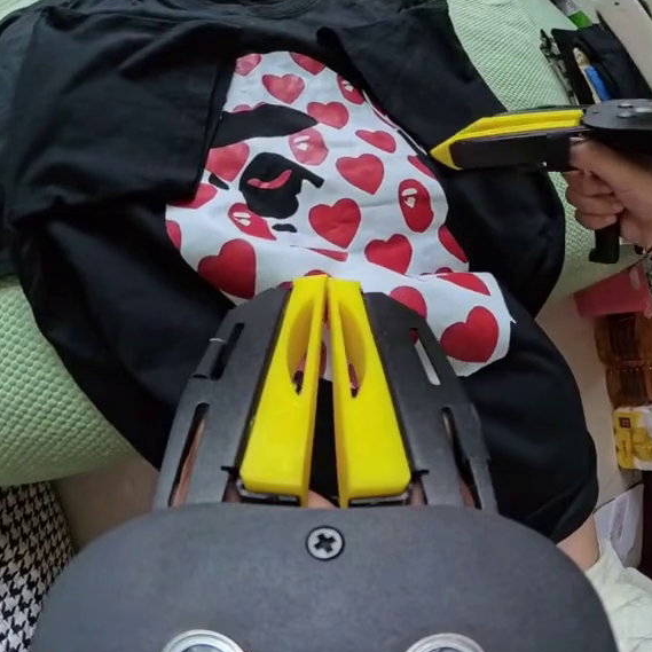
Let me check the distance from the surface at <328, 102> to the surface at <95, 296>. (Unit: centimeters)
27.6 centimeters.
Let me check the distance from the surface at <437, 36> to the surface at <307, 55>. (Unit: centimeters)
20.7 centimeters.
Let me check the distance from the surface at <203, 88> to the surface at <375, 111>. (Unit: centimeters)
17.8 centimeters.
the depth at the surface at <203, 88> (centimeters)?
23.5 centimeters.
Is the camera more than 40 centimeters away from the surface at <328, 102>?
No.
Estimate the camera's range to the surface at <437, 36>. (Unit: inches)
12.3 inches.
